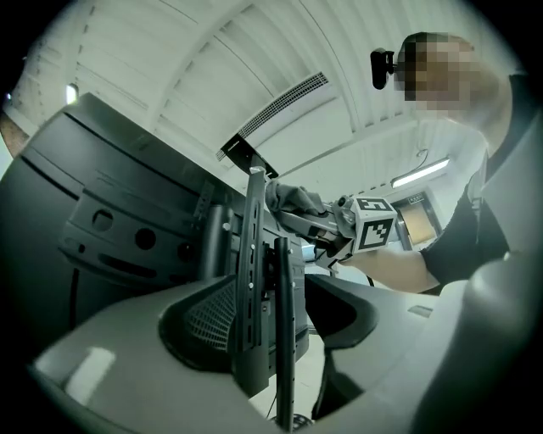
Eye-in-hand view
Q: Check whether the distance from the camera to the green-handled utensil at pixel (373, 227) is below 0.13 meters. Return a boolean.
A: not visible
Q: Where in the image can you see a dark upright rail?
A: (254, 279)
